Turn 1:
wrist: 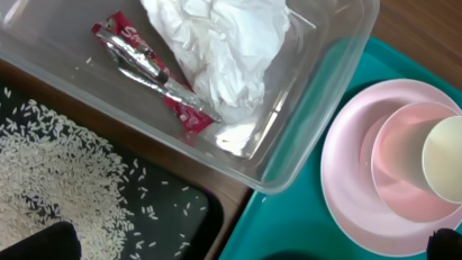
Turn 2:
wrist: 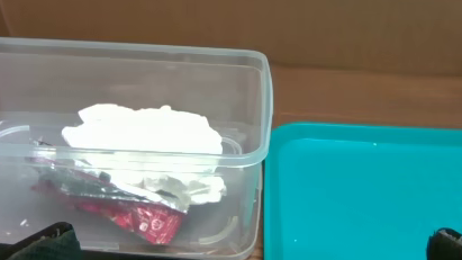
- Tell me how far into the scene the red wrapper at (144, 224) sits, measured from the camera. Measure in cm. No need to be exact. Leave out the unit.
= 29
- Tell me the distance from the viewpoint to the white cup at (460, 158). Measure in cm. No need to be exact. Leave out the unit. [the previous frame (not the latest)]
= 32
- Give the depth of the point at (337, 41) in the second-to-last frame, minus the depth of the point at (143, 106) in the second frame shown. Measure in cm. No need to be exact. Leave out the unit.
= -8
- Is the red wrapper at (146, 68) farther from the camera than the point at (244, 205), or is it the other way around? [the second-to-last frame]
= point at (244, 205)
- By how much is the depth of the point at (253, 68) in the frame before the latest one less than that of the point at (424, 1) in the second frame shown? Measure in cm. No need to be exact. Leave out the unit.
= 19
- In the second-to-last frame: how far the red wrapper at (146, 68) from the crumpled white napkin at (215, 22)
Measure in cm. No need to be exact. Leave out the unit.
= 7
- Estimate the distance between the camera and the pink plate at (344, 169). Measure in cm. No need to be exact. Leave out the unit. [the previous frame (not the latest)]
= 38
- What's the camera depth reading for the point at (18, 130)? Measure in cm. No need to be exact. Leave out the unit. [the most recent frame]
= 42
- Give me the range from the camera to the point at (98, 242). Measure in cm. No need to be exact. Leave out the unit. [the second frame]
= 29
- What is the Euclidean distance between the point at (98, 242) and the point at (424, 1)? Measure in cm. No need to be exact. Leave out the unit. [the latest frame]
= 54
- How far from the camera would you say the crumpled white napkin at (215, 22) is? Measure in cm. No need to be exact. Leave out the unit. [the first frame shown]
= 32
